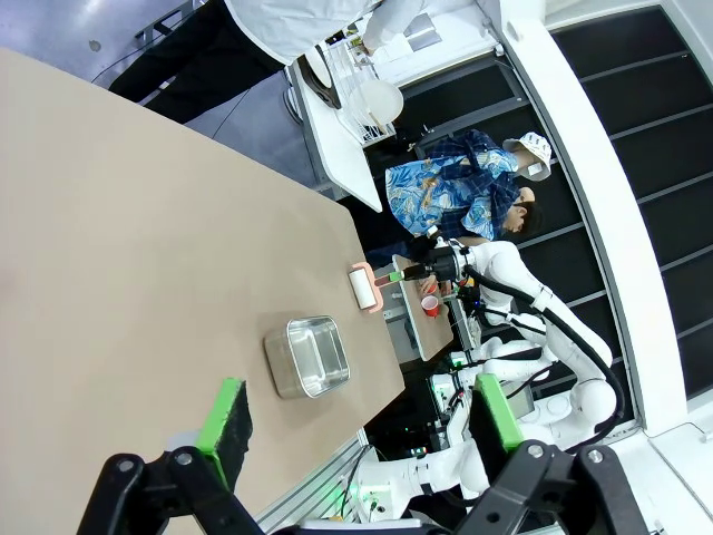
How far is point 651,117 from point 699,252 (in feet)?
5.121

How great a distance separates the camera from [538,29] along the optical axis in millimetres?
3792

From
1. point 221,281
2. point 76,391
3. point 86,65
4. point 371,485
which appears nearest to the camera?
point 76,391

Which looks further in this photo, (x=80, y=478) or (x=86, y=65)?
(x=86, y=65)

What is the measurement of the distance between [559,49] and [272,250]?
466.5 cm

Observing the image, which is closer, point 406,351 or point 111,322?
point 111,322

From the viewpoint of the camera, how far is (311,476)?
84.0 cm

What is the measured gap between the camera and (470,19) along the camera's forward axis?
4.073 meters

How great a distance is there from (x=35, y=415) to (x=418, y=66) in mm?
4951

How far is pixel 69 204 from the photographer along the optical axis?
13.99 inches

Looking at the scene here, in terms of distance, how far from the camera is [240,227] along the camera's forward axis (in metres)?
0.665

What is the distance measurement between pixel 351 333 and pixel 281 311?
29.1cm

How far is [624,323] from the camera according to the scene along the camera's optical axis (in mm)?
3564

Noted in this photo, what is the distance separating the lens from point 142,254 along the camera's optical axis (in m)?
0.443

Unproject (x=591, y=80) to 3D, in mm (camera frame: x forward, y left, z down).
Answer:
(3629, -2643, -2152)

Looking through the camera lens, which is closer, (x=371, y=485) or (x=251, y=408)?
(x=251, y=408)

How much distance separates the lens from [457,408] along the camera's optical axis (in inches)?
86.59

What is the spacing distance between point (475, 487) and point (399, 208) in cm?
143.0

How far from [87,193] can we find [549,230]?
4.324 m

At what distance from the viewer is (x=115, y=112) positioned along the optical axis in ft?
1.482

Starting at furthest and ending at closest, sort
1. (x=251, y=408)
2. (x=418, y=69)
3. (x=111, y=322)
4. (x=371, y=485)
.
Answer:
(x=418, y=69) > (x=371, y=485) > (x=251, y=408) > (x=111, y=322)

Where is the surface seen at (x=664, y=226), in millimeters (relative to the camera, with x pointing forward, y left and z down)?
(3375, -3273, -492)

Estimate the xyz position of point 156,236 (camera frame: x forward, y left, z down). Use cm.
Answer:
(47.4, 25.2, -4.7)
